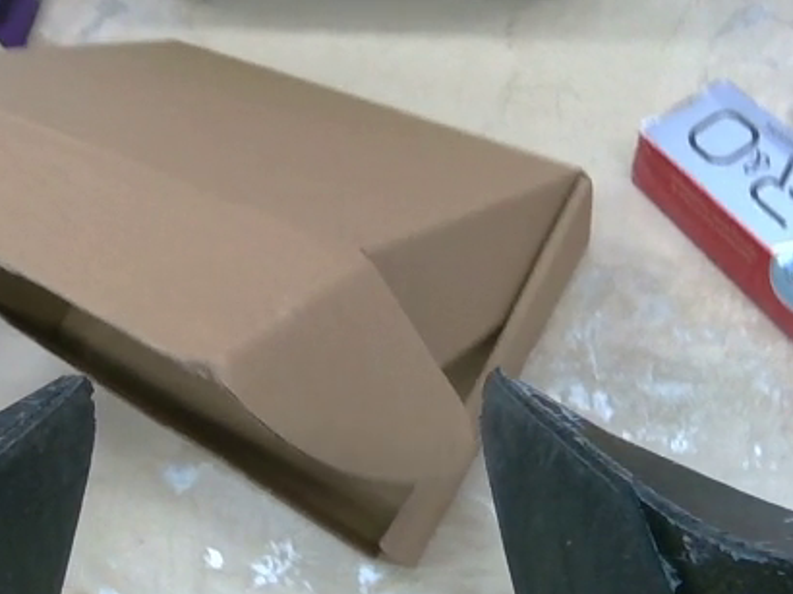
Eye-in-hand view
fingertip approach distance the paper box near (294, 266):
0.043 m.
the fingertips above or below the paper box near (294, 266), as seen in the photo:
Below.
